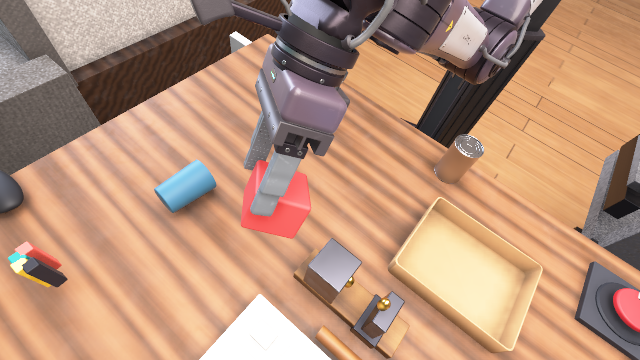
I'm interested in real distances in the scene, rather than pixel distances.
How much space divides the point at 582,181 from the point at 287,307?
2061 mm

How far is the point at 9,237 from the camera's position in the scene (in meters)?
0.53

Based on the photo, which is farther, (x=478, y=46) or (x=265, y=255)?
(x=265, y=255)

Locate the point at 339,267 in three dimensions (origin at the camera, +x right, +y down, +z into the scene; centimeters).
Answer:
(2.9, 12.9, 47.3)

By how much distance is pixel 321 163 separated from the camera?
0.70m

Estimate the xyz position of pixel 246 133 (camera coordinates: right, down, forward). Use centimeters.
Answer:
(-16.5, -10.5, 71.9)

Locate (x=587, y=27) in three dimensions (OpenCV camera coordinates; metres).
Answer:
(2.410, -1.374, 2.882)

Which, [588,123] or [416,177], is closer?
[416,177]

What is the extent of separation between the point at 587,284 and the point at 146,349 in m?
0.79

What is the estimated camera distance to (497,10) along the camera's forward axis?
0.48m

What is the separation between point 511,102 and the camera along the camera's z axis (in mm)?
2156

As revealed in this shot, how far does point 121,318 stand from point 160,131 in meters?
0.38

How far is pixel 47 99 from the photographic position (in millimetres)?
983

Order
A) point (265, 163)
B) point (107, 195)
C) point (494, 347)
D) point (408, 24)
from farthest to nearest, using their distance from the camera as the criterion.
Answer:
point (107, 195)
point (494, 347)
point (265, 163)
point (408, 24)

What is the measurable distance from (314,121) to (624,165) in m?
1.40

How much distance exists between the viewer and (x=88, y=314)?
1.606 ft

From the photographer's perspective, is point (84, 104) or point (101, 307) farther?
point (84, 104)

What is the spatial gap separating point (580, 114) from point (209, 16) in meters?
2.73

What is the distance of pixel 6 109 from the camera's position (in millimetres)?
913

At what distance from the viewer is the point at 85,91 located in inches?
48.99

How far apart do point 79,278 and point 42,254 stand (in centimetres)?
10.9

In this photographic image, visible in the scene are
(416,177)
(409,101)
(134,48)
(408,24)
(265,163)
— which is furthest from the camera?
(409,101)

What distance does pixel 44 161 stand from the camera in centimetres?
61.7
